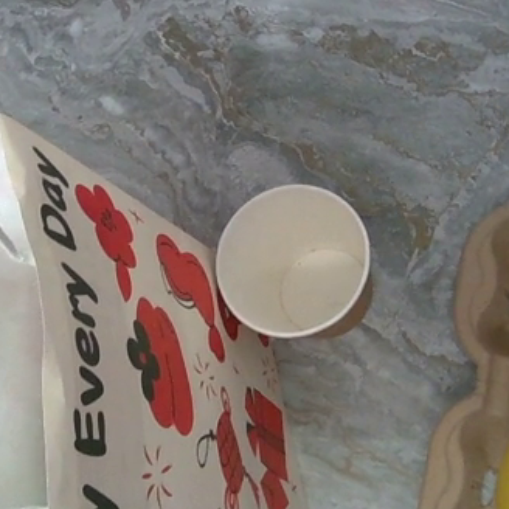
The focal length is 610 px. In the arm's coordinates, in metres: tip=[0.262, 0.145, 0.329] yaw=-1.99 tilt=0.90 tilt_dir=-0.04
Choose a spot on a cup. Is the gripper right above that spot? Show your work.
Cup: pixel (294, 261)
Spot straight below the gripper: (423, 478)
Offset right in the picture ≈ -0.065 m
Offset up in the picture ≈ 0.144 m
Picture right, in the arm's axes = (cos(yaw), sin(yaw)) = (cos(-1.99), sin(-1.99)) = (-0.407, -0.913)
Picture up, in the arm's axes = (-sin(yaw), cos(yaw)) = (0.913, -0.407)
Move = offset right × picture right + offset up × picture up = -0.065 × (-0.407, -0.913) + 0.144 × (0.913, -0.407) = (0.158, 0.001) m
Goal = tip + move = (0.262, 0.145) + (0.158, 0.001) = (0.420, 0.146) m
Length of the move = √(0.158² + 0.001²) = 0.158 m
Lined up (within 0.02 m)? 0.158 ≥ 0.02, so no
